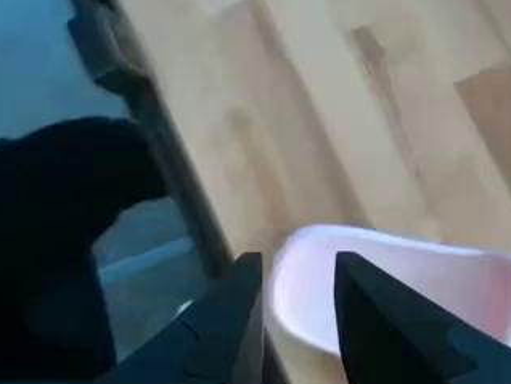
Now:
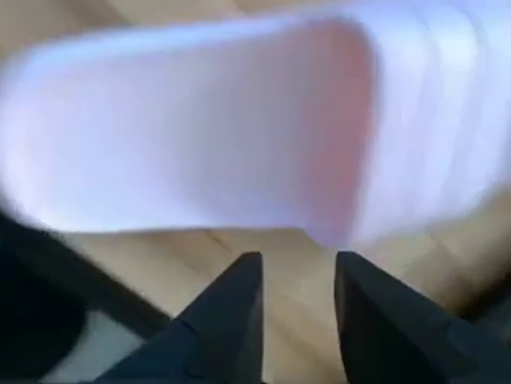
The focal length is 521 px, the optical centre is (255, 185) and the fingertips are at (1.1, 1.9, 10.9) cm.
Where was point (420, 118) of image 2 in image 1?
out of view
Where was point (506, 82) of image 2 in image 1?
out of view
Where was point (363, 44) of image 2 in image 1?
out of view
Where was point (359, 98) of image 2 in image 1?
[509, 309]
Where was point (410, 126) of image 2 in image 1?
out of view
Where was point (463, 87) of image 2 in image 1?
out of view
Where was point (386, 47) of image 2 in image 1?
out of view
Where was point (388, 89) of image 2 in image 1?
out of view
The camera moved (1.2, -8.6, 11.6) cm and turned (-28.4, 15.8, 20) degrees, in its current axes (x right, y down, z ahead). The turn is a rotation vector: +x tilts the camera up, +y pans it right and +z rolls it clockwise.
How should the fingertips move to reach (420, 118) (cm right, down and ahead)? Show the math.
Match in image 1: out of view, so can't triangulate
Depth by eye ~ 18.0 cm
Right of the camera = (x - centre x) * depth / focal length = (420 - 255) * 18.0 / 521 = 5.7 cm
Down from the camera = (y - centre y) * depth / focal length = (118 - 185) * 18.0 / 521 = -2.3 cm
From the fingertips = (right, down, depth) - fingertips = (5.7, -2.3, 18.0) - (1.1, 1.9, 10.9) = (4.6, -4.2, 7.1) cm
If I closed now, would that point be between the fingertips? no
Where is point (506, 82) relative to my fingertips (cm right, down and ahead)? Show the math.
Match in image 1: out of view, so can't triangulate
Depth by eye ~ 19.0 cm
Right of the camera = (x - centre x) * depth / focal length = (506 - 255) * 19.0 / 521 = 9.2 cm
Down from the camera = (y - centre y) * depth / focal length = (82 - 185) * 19.0 / 521 = -3.8 cm
From the fingertips = (right, down, depth) - fingertips = (9.2, -3.8, 19.0) - (1.1, 1.9, 10.9) = (8.1, -5.7, 8.1) cm
If I closed now, would that point be between the fingertips? no
